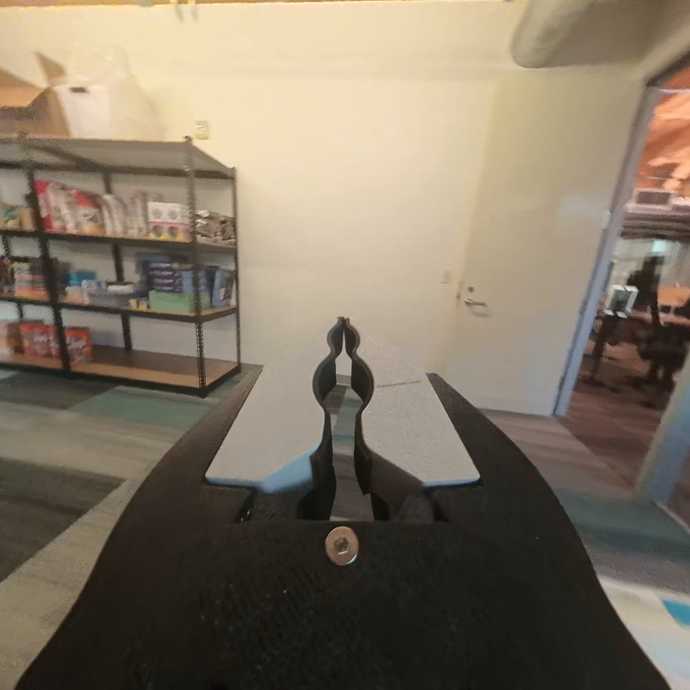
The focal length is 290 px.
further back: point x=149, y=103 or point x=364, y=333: Point x=149, y=103
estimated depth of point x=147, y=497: 6 cm
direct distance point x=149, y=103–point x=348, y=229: 184 cm
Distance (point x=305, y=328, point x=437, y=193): 157 cm
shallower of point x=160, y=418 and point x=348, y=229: Point x=160, y=418
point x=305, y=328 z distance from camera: 270 cm
